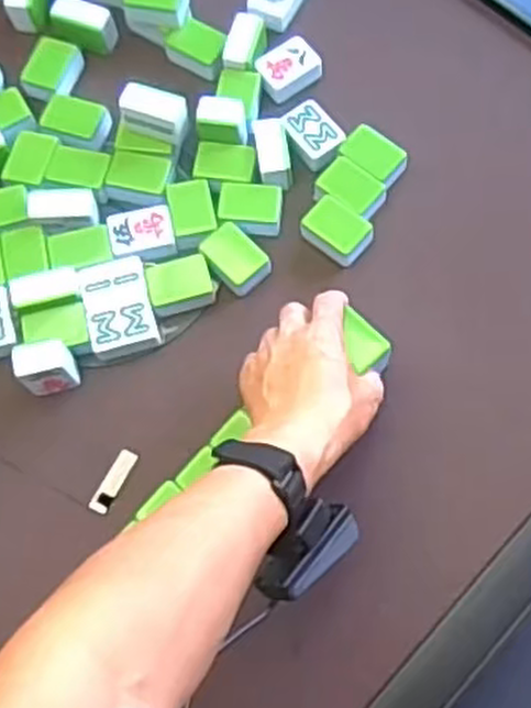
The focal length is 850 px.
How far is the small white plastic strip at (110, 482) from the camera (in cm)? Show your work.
Endpoints: (132, 451), (95, 512)
Physical size ≈ 5.6 cm
Size in pixels = √((132 - 95)² + (512 - 451)²) = 71 px
Distance from the camera = focal length · physical size / size in pixels = 850 · 5.6 / 71 = 67.0 cm
